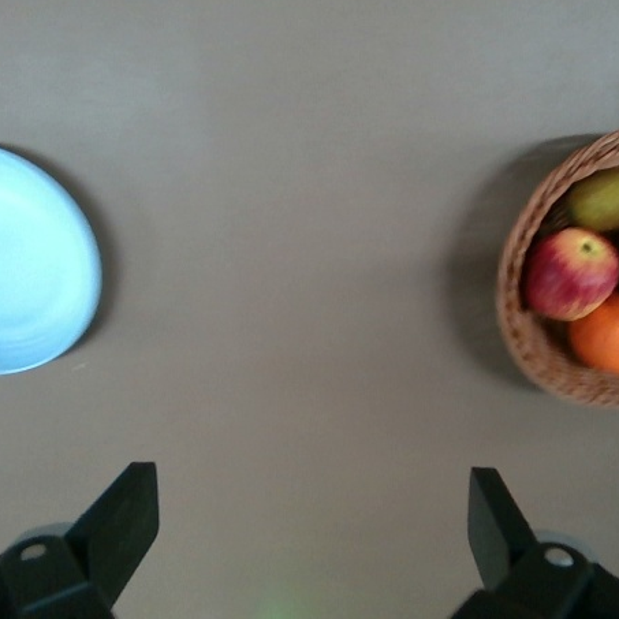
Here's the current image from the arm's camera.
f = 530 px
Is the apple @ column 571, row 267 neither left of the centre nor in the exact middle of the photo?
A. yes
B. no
A.
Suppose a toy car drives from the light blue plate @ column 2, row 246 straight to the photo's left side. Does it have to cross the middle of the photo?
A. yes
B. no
B.
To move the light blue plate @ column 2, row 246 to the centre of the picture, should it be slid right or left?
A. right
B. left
A.
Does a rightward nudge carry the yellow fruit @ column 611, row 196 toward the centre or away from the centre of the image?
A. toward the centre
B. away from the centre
B.
